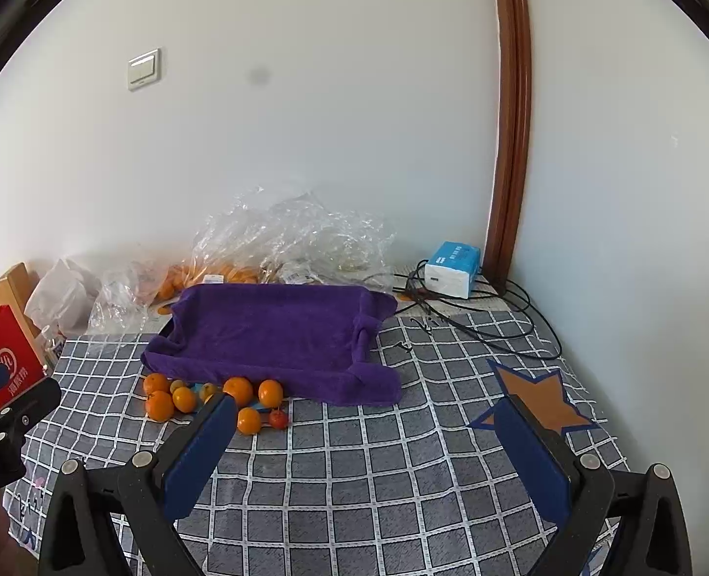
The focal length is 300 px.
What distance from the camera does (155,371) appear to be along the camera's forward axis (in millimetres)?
378

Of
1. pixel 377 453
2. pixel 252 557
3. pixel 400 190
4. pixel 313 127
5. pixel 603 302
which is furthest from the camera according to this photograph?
pixel 400 190

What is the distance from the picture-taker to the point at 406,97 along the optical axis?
0.526 metres

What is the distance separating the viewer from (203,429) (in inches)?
3.09

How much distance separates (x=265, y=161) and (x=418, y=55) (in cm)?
39.1

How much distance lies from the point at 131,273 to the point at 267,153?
1.243ft

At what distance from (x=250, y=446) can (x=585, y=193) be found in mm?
617

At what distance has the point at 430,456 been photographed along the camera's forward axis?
0.899 feet

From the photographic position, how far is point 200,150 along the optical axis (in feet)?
1.755

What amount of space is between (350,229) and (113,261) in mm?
638

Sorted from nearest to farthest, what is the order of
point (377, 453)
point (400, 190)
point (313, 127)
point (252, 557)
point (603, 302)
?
point (252, 557) → point (377, 453) → point (603, 302) → point (313, 127) → point (400, 190)

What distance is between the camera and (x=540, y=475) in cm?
6.2

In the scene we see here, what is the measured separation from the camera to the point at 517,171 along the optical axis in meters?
0.555

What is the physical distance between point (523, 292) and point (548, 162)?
290 millimetres

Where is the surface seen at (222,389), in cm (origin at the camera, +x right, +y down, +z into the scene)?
(-17.2, 12.8, 35.0)

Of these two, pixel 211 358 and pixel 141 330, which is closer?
pixel 211 358

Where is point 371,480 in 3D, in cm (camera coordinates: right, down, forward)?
(1.6, 19.2, 25.8)

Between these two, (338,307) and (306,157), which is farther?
(306,157)

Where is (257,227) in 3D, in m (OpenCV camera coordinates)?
(-0.199, -0.126, 0.590)

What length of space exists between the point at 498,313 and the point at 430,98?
1.500 feet

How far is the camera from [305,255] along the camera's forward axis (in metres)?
0.587

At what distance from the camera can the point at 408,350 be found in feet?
1.366

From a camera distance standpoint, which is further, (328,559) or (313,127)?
(313,127)
